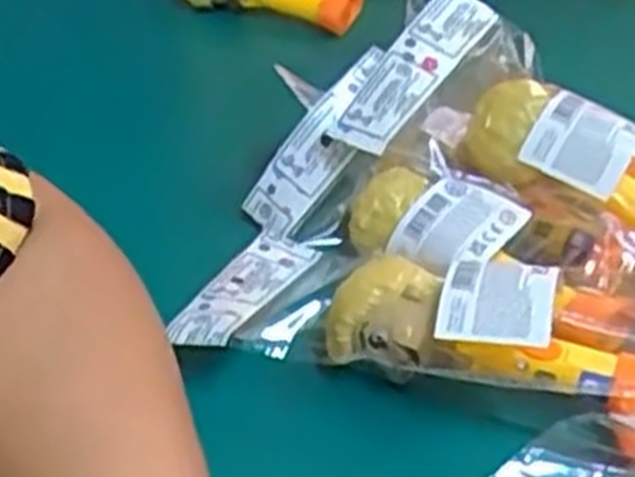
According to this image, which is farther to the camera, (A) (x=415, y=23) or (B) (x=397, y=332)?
(A) (x=415, y=23)

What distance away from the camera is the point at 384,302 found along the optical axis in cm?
40.1

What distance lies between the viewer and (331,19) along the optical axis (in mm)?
712

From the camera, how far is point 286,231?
50.0 cm

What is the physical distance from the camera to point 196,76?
5.661 feet

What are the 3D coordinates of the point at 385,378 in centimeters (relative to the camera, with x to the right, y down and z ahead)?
(2.7, 5.5, 41.5)

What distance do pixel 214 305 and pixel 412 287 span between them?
7.9 centimetres

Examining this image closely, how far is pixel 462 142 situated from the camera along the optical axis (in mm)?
485

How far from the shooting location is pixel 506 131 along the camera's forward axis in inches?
18.28

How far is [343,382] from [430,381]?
1.32 inches

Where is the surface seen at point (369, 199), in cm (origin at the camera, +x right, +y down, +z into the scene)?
(2.2, -1.7, 46.6)

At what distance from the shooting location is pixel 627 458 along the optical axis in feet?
1.236

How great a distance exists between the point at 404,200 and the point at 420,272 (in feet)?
0.187

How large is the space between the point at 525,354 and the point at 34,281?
181 millimetres

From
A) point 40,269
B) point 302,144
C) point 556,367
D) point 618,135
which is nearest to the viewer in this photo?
point 40,269

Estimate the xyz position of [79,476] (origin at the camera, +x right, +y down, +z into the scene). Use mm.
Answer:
(-65, 65, 280)

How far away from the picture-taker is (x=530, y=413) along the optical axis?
0.399 metres

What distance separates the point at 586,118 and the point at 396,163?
0.265ft

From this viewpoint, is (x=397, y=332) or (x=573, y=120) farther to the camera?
(x=573, y=120)

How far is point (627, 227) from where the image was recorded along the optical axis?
0.458 metres

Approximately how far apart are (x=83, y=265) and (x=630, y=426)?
0.195 m

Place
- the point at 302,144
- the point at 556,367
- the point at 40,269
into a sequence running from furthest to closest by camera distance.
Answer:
the point at 302,144 > the point at 556,367 > the point at 40,269

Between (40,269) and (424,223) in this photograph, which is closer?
(40,269)
